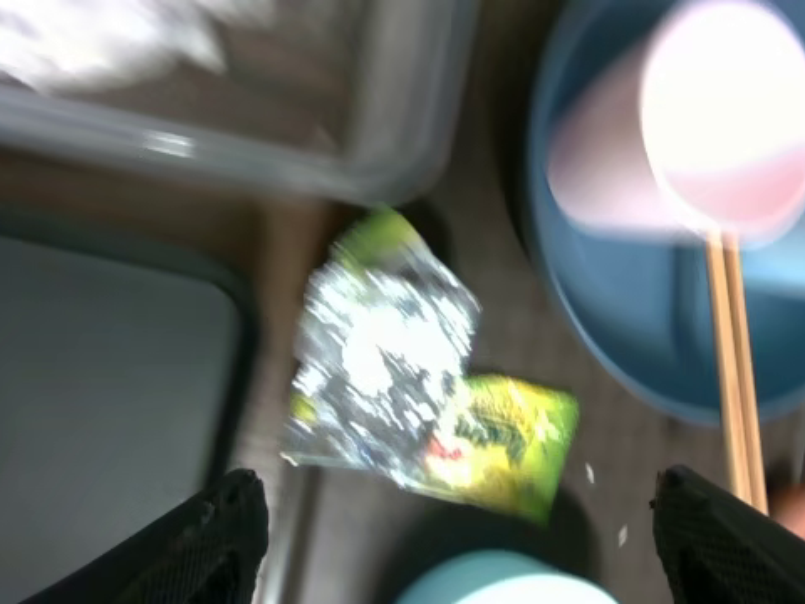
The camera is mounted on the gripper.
<question>How wide does the hand have to open to take the foil wrapper located at (389, 316)? Use a full sentence.</question>
<answer>The true width of the foil wrapper located at (389, 316) is 64mm.</answer>
<question>Guess how far the foil wrapper located at (389, 316) is from the lens. Use a full sentence.</question>
<answer>The image puts the foil wrapper located at (389, 316) at a depth of 198mm.</answer>
<question>How far does the camera sit from the pink cup? Use a full sentence.</question>
<answer>The distance from the camera to the pink cup is 181mm.</answer>
